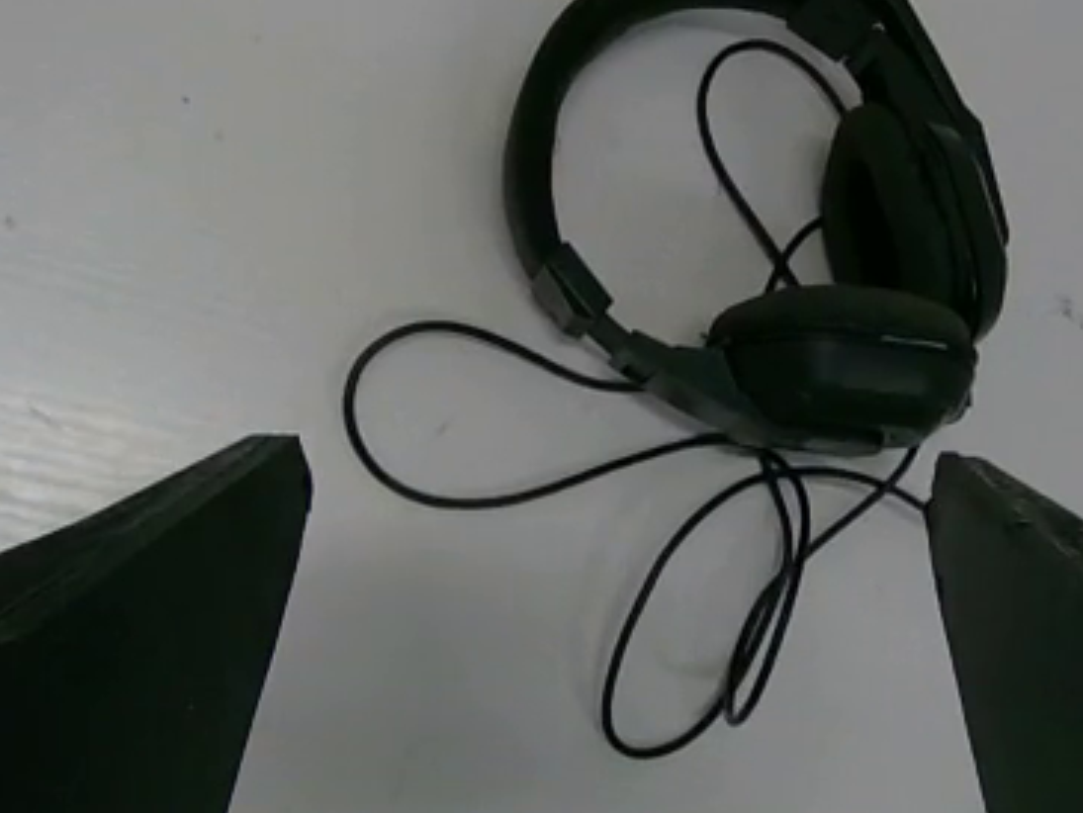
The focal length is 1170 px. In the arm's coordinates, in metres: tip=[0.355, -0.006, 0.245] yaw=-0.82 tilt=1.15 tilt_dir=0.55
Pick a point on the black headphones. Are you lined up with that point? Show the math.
Black headphones: pixel (856, 366)
Going straight down, the gripper lands at: (318, 543)
Offset right in the image ~ 0.146 m
Offset up in the image ~ 0.055 m
Image right, in the arm's axes = (cos(yaw), sin(yaw)) = (cos(-0.82), sin(-0.82)) = (0.682, -0.731)
Image up, in the arm's axes = (-sin(yaw), cos(yaw)) = (0.731, 0.682)
Move = offset right * image right + offset up * image up = 0.146 * (0.682, -0.731) + 0.055 * (0.731, 0.682) = (0.140, -0.069) m
Target = tip + move = (0.355, -0.006) + (0.140, -0.069) = (0.495, -0.075) m
Length of the move = sqrt(0.140**2 + (-0.069)**2) = 0.156 m
Lined up (within 0.02 m)? 0.156 >= 0.02, so no
